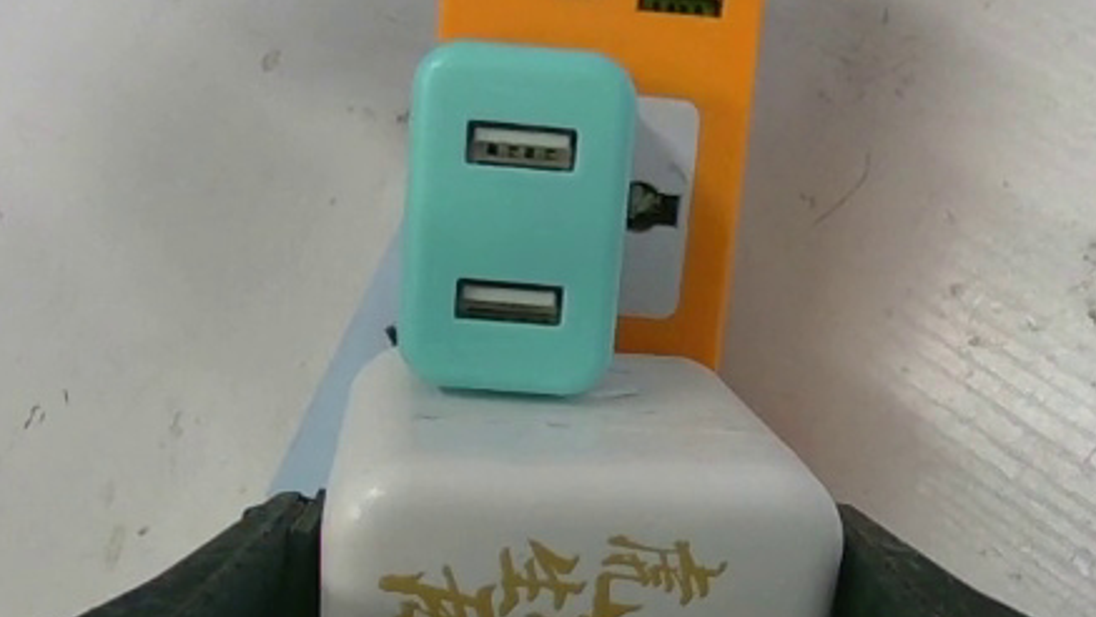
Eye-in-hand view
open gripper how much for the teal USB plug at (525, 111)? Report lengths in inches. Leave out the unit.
1.0
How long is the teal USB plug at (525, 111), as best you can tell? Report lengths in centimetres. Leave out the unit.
4.0
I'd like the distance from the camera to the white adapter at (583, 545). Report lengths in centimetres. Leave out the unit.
11.1
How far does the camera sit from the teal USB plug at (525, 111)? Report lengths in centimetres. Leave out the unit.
12.5
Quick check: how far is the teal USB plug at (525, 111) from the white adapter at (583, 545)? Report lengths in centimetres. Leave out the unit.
5.0
